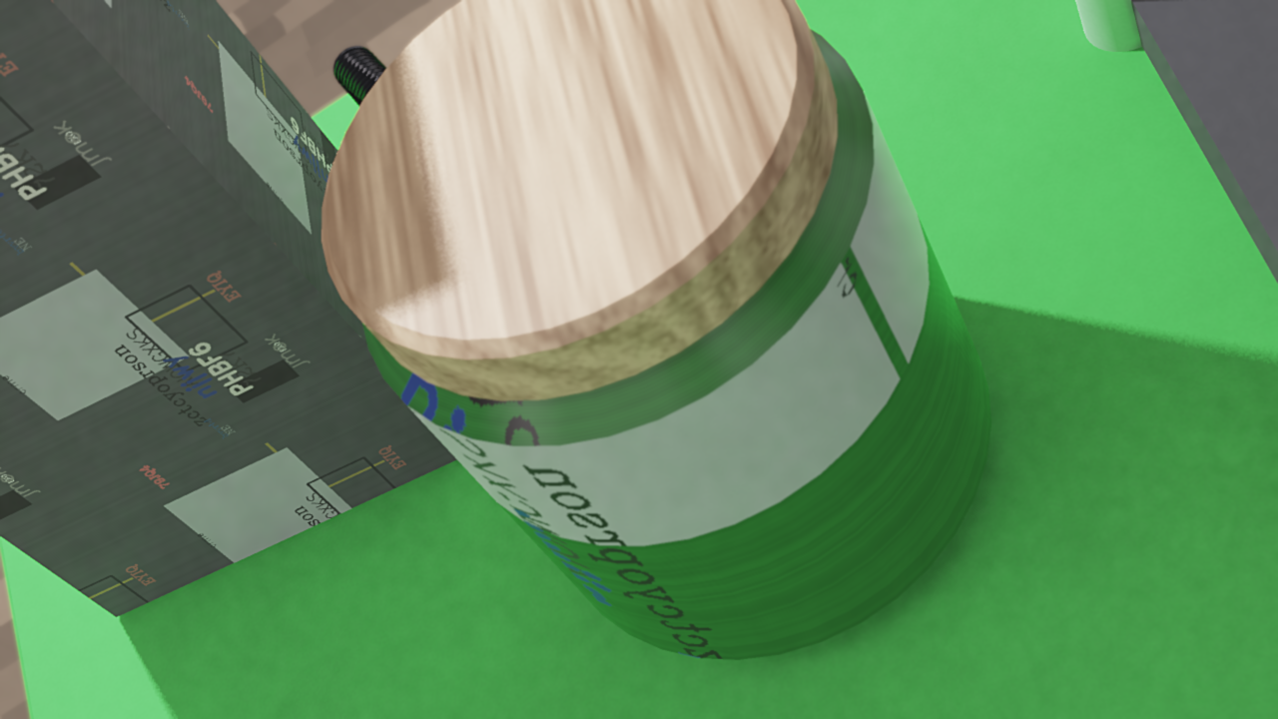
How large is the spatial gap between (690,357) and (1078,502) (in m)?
0.096

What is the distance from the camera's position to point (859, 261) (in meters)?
0.248

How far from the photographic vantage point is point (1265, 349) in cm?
30.2

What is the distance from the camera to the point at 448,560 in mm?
348

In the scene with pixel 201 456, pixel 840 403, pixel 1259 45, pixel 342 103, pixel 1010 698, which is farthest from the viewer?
pixel 342 103

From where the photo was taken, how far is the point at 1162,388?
305 mm

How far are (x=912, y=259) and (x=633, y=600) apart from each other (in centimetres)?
7.6

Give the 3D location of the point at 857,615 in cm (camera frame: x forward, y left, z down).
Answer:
(29.4, -3.8, 4.4)

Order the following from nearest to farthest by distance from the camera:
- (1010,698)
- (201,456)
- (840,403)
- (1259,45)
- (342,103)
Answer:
(840,403) < (1010,698) < (1259,45) < (201,456) < (342,103)

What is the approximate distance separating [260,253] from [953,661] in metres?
0.142

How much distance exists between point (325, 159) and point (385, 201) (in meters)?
0.103

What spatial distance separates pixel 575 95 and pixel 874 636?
11.2 cm

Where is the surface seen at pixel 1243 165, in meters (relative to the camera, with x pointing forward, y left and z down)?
(0.307, -0.109, -0.035)

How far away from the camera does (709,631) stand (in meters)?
0.293

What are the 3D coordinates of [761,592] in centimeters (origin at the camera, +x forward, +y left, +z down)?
(28.2, -2.0, 3.9)

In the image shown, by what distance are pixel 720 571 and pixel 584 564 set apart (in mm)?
24

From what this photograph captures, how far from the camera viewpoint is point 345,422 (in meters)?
0.345

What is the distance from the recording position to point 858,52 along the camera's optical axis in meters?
0.383

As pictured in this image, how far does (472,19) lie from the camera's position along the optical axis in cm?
27.6

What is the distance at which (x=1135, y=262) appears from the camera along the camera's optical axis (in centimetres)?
32.3

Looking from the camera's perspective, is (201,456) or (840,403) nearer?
(840,403)

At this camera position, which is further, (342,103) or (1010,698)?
(342,103)

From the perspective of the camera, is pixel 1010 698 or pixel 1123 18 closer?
pixel 1010 698
